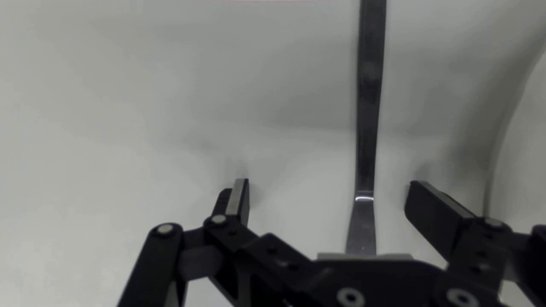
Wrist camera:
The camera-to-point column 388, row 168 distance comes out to 14.8 centimetres.
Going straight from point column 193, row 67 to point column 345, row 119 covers 7.8 centimetres.
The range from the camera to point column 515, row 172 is 13.6 centimetres.
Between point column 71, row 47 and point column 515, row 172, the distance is 21.9 centimetres.
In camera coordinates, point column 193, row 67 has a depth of 14.2 centimetres.
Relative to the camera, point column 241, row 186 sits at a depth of 14.2 centimetres.
